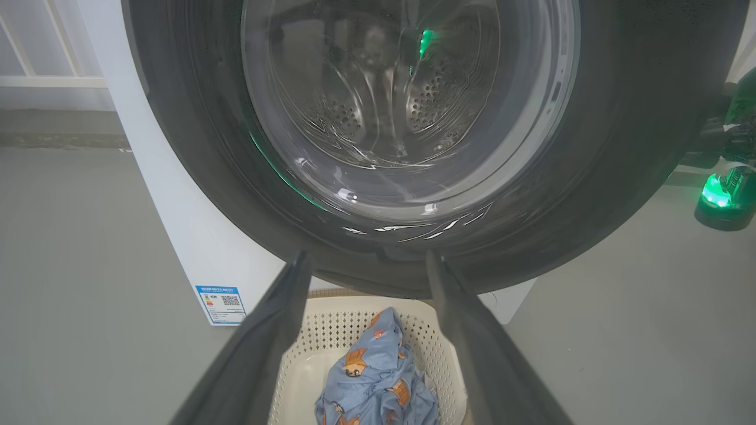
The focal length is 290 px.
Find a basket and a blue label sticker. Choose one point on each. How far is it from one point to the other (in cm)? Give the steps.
Basket: at (337, 316), depth ≈ 48.3 cm
Blue label sticker: at (221, 300), depth ≈ 47.5 cm
Offset across the image ≈ 19.2 cm
Depth offset = 48.3 - 47.5 = 0.8 cm
Total distance = sqrt(offset across the image^2 + depth offset^2) = sqrt(19.2^2 + 0.8^2) = 19.2 cm
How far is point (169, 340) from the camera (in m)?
0.506
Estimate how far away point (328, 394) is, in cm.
41.6
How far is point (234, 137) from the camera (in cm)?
30.4
